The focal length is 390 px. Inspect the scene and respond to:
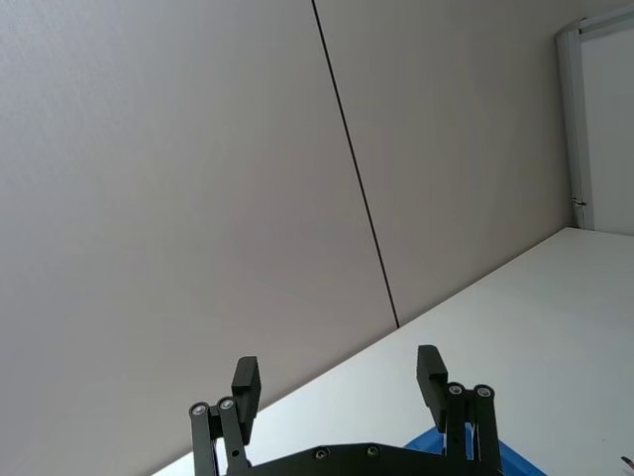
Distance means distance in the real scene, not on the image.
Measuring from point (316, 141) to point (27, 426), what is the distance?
45.4cm

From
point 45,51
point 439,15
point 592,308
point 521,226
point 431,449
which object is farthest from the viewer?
point 521,226

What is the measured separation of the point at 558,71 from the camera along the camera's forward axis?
2.255 feet

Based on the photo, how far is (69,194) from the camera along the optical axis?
1.300ft

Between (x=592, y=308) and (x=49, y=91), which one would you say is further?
(x=592, y=308)

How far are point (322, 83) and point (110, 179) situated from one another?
11.00 inches

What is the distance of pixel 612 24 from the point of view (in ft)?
1.918

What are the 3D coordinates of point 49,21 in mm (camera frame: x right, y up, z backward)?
(-258, 201, -370)

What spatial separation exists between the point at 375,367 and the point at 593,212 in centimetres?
51.5

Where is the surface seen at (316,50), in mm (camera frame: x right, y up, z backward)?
(-3, 231, -494)

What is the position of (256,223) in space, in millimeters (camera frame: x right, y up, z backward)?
(-78, 11, -490)

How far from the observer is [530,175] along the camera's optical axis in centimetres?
70.0

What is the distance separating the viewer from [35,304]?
0.395m

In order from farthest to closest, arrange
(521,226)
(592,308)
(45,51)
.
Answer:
(521,226) > (592,308) > (45,51)

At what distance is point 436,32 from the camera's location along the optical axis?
1.856ft

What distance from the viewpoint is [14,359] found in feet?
1.289

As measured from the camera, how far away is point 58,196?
39.2cm

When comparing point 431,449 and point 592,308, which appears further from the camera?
point 592,308

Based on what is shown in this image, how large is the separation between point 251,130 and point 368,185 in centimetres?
18.2

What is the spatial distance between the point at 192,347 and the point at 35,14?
380 millimetres

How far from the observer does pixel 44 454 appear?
1.362 feet

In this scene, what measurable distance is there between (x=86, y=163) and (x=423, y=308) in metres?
0.512

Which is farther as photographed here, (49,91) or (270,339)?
(270,339)
